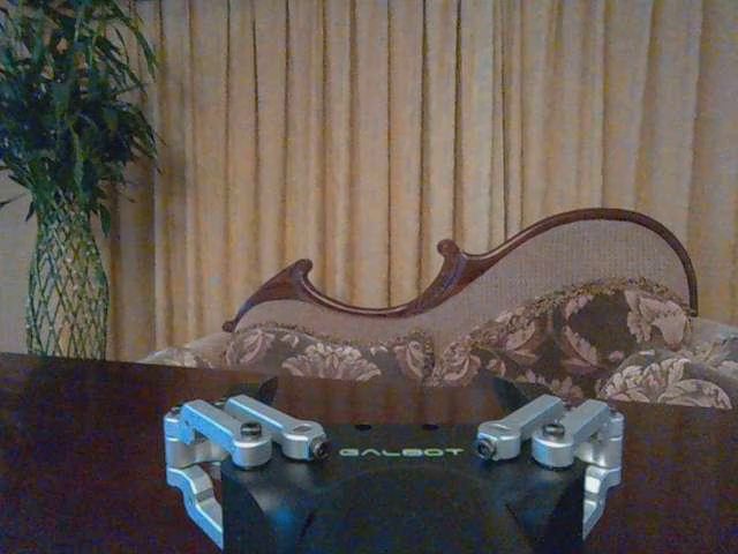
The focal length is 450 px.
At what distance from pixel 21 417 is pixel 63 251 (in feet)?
5.54

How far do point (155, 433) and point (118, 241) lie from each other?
2525mm

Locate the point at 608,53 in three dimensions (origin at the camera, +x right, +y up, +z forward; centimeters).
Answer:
(106.2, 98.8, 194.9)

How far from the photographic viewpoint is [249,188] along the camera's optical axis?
238.1 cm

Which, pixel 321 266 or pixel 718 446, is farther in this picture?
pixel 321 266

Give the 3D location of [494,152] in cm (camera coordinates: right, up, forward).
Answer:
(58.7, 57.7, 204.0)

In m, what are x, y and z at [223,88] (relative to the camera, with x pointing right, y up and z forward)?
(-0.742, 1.008, 2.356)

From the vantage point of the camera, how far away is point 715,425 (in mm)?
398

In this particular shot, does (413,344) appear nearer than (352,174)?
Yes

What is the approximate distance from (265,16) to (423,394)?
2390mm

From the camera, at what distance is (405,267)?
220.6 centimetres

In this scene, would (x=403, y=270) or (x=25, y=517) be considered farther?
(x=403, y=270)

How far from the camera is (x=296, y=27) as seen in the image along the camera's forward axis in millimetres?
2241

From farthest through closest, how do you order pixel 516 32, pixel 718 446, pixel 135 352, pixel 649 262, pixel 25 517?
1. pixel 135 352
2. pixel 516 32
3. pixel 649 262
4. pixel 718 446
5. pixel 25 517

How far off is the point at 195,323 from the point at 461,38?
197.3 centimetres

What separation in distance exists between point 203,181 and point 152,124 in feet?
1.39

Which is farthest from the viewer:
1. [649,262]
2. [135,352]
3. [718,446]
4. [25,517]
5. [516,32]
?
[135,352]

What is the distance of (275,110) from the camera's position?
2301 mm

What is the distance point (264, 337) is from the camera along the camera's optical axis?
153.4 cm

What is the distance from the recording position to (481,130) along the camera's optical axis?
6.670 ft

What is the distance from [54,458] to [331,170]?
202.9cm

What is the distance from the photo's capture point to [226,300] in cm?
248.5

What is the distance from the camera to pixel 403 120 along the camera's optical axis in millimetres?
2147
